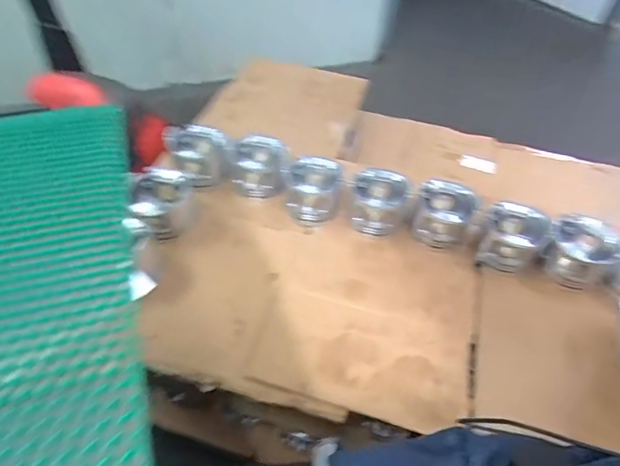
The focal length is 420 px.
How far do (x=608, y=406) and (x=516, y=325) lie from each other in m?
0.17

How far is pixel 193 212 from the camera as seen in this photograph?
0.77 m

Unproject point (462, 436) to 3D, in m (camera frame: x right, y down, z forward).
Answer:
(0.147, 0.196, 0.402)

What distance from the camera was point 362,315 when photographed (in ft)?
2.28

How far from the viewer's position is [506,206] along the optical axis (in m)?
0.78

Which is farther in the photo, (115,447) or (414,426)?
(414,426)

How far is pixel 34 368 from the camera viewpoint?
253 millimetres

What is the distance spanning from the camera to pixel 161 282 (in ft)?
2.27

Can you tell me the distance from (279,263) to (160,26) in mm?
1426

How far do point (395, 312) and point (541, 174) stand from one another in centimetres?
85.4

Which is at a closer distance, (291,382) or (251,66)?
(291,382)

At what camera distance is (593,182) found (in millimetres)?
1276

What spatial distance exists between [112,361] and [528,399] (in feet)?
2.05

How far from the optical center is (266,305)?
2.267 ft

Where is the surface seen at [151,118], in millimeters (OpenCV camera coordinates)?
(-380, -276, 1003)

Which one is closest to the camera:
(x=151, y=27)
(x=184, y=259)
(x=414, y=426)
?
(x=414, y=426)

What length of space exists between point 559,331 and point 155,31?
1.78 metres

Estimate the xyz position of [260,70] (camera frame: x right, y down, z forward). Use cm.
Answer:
(-13.7, -44.7, 115.2)

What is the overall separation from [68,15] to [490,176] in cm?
163.5

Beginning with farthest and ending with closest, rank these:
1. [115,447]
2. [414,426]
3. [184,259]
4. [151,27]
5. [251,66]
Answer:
[151,27]
[251,66]
[184,259]
[414,426]
[115,447]

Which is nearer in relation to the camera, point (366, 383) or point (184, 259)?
point (366, 383)

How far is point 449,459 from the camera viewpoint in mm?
379

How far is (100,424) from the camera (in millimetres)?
230
